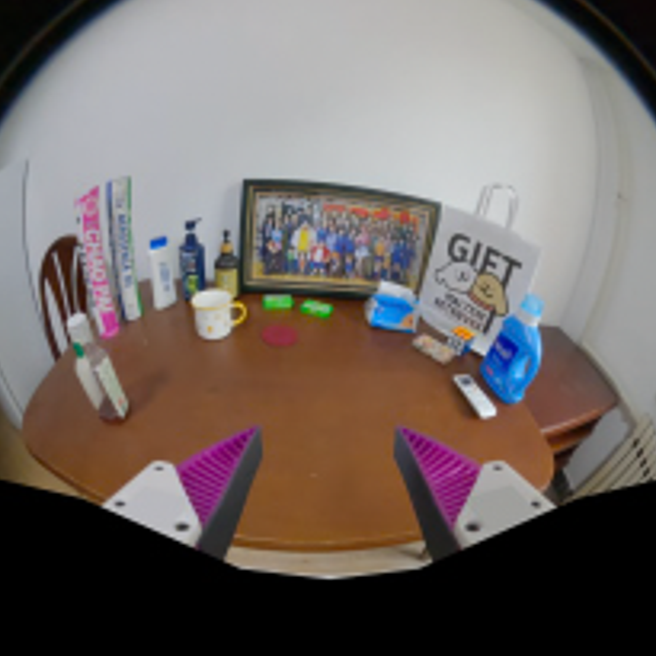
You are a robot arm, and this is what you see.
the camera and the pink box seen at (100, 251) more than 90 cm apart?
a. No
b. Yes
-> a
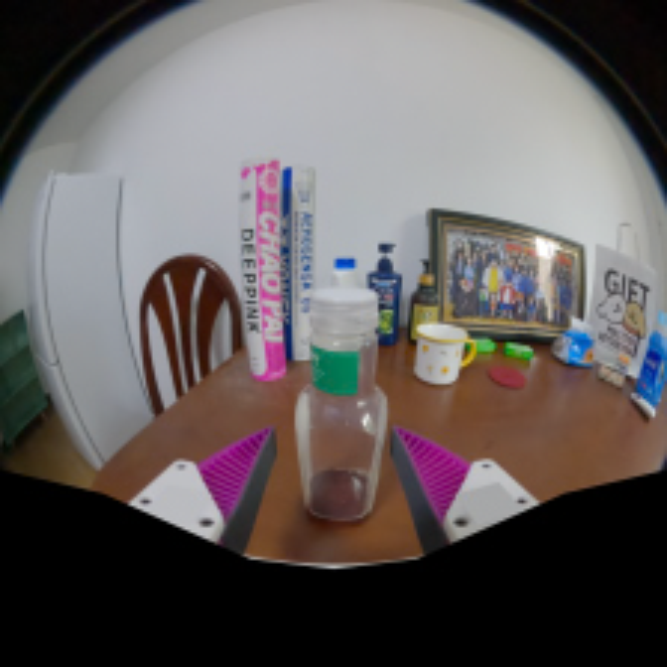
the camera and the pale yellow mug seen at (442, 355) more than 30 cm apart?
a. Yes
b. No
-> a
